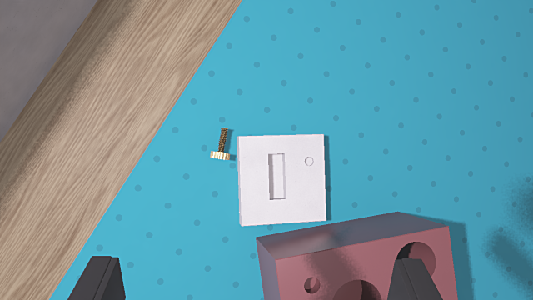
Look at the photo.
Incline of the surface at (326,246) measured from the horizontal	89 degrees
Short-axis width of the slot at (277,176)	1.3 centimeters
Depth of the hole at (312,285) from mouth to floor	0.9 centimeters
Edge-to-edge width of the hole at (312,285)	1.0 centimeters
